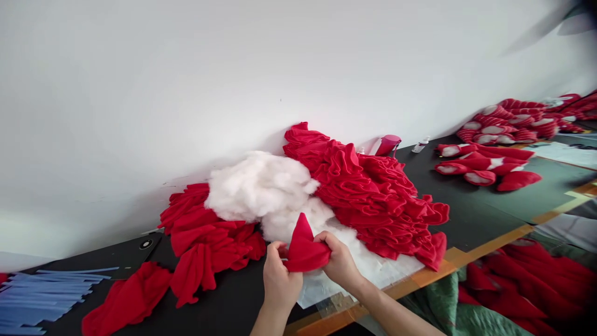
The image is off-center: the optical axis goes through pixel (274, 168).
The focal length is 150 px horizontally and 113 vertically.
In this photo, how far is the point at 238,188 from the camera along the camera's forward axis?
17.02 inches

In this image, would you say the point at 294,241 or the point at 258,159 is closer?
the point at 294,241

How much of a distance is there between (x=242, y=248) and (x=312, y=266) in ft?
0.78

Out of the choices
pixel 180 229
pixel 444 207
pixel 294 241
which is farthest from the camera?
pixel 180 229

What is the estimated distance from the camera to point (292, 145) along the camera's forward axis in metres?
0.54

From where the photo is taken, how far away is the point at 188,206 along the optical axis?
542 mm

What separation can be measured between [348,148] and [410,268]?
49.3 centimetres

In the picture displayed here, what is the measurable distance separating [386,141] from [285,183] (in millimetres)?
659

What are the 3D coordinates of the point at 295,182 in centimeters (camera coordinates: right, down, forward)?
(6.0, 5.3, 42.1)

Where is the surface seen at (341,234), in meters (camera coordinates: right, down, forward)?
(0.198, 0.258, 0.432)

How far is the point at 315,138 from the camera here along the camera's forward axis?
533 millimetres

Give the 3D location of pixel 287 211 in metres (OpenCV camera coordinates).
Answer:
(0.041, 0.181, 0.473)

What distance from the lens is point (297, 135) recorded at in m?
0.52

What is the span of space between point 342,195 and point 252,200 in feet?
0.82

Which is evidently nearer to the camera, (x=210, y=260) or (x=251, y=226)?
(x=210, y=260)

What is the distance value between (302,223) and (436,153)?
1067 millimetres

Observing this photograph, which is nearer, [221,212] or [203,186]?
[221,212]

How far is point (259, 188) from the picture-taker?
46.2 cm

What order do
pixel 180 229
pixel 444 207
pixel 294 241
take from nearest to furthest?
1. pixel 294 241
2. pixel 444 207
3. pixel 180 229

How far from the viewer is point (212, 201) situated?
1.536 feet

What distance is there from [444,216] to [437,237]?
15.1 cm

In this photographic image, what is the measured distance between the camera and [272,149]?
23.09 inches

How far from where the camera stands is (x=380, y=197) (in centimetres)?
36.6
